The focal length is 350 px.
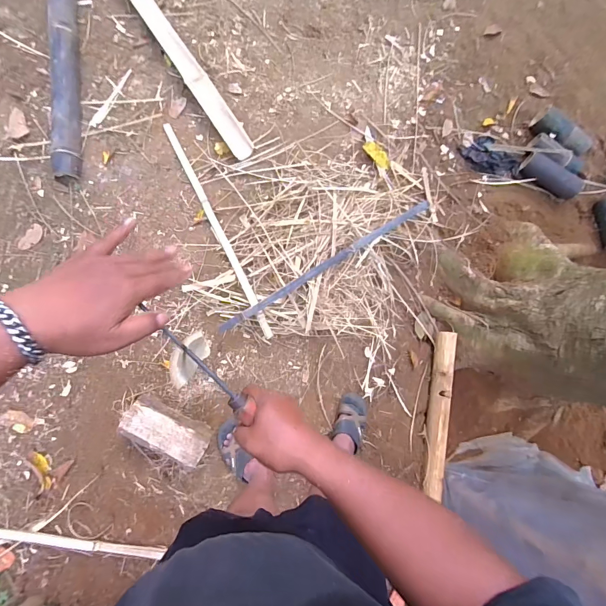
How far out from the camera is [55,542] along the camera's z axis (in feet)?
3.42

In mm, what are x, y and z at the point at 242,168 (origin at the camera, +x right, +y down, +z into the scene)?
(-237, -503, 1330)

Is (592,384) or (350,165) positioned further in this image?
(350,165)

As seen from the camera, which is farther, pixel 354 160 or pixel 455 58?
pixel 455 58

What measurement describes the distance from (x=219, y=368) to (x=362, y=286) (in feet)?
1.96

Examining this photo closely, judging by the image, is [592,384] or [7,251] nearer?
[592,384]

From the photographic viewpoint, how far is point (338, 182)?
53.91 inches

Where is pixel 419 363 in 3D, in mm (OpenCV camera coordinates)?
(424, 228, 1338)

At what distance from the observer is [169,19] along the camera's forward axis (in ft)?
4.52

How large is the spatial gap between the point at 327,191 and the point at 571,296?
82.3 cm

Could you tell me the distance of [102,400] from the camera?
1.14 metres

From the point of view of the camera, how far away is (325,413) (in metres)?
1.25

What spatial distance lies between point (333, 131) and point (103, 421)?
4.521 ft

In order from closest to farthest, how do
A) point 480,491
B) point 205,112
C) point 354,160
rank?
point 480,491
point 205,112
point 354,160

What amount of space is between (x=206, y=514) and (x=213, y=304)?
2.348 feet

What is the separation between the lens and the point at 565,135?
1590mm

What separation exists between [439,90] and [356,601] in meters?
1.82

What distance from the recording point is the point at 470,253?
1596mm

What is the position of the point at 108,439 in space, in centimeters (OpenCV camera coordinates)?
(-65.4, 45.9, 111.8)

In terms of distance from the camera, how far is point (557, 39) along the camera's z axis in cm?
173.9

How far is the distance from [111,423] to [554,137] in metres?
2.10

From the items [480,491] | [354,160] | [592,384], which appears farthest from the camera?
[354,160]

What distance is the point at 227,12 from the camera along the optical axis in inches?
56.50
